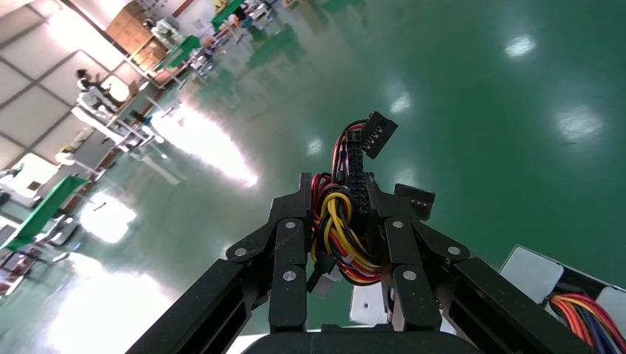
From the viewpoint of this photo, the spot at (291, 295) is 8.0 cm away.
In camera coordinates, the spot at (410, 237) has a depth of 10.1 cm.
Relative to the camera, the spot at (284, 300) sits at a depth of 7.8 cm.
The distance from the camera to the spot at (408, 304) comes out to 7.6 cm.
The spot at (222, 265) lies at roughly 9.1 cm from the camera.
